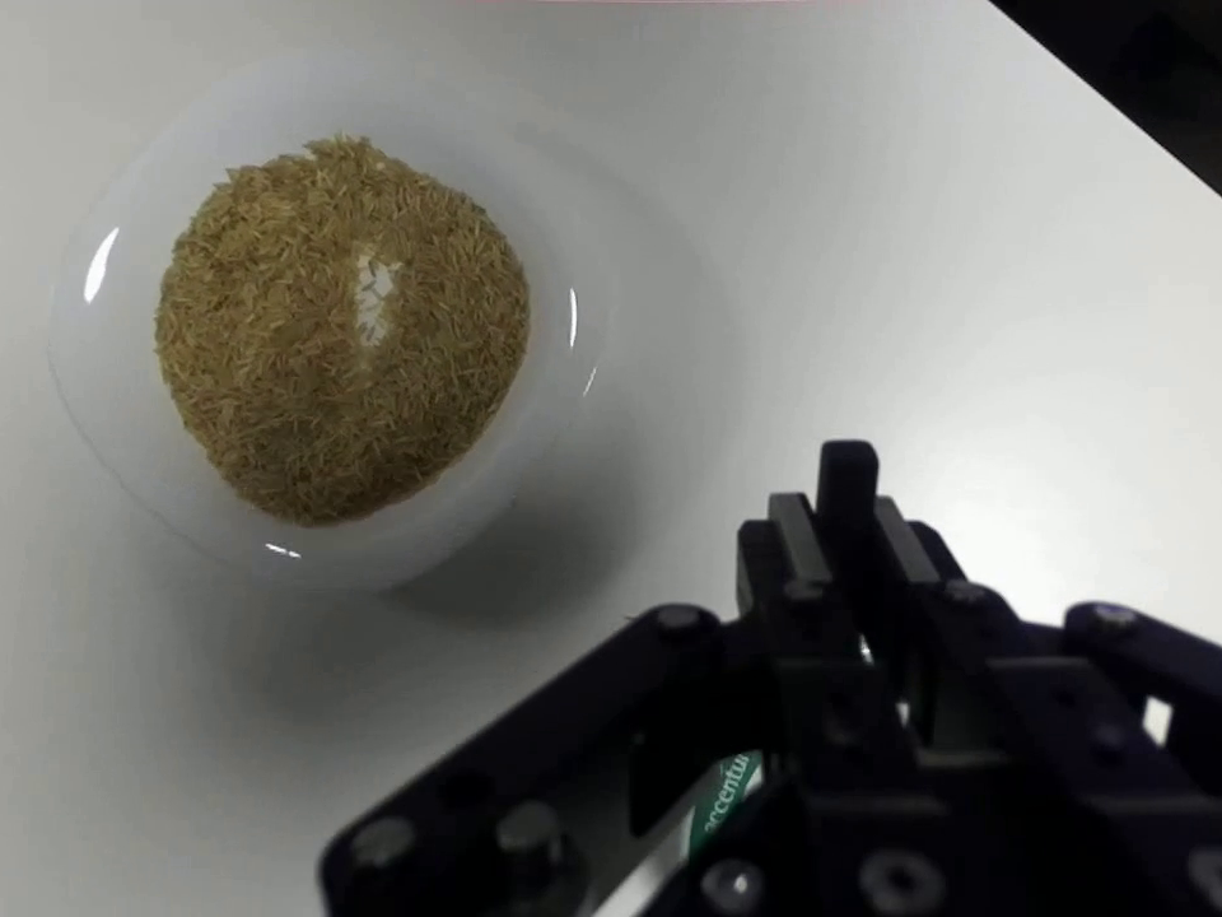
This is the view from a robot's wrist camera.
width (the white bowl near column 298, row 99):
21cm
